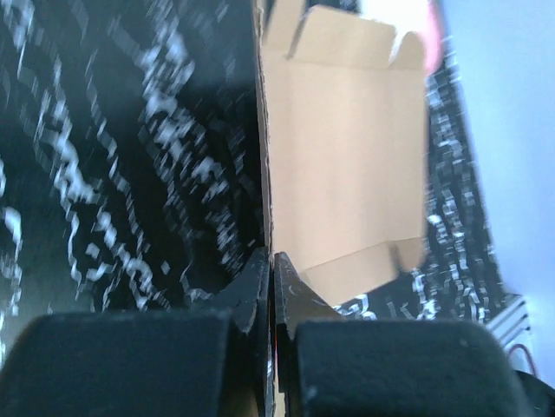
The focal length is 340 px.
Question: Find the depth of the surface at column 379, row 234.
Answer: 50 centimeters

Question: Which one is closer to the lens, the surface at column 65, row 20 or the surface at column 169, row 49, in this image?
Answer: the surface at column 65, row 20

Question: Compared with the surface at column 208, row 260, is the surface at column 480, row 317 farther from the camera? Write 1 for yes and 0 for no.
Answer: 1

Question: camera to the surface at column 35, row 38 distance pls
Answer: 30 centimeters

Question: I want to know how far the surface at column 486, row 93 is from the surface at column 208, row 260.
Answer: 67 centimeters

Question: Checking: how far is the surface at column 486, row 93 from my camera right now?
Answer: 70 centimeters

